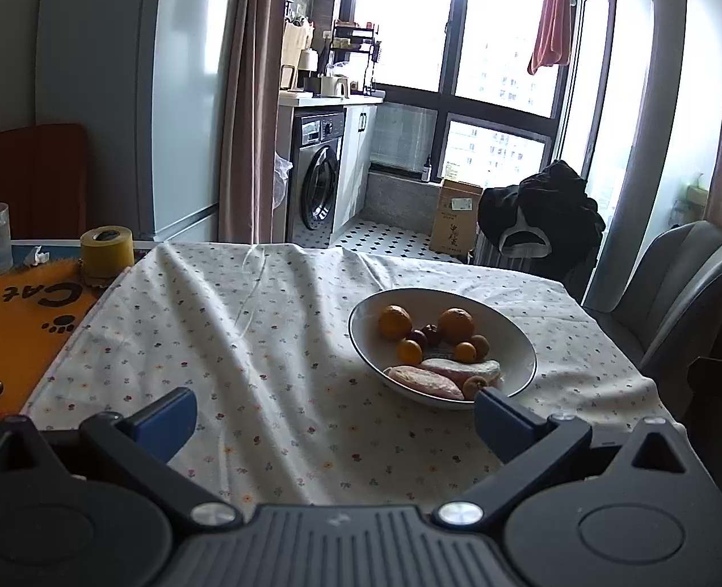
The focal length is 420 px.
[request] Measure how far pixel (241, 99) and pixel (303, 11) are from each other.
A) 314 centimetres
B) 188 centimetres
[reply] B) 188 centimetres
[request] Measure how far pixel (390, 38) and pixel (259, 19) are from each other.
A) 883 centimetres
B) 414 centimetres
C) 194 centimetres
D) 1883 centimetres
[reply] C) 194 centimetres
[request] Measure how far pixel (218, 387) and pixel (278, 387) are from each other.
A) 6 centimetres
B) 1 centimetre
C) 3 centimetres
D) 12 centimetres
[reply] A) 6 centimetres
[request] the camera and pixel (567, 42) less than 100 centimetres apart?
A) Yes
B) No
[reply] B) No
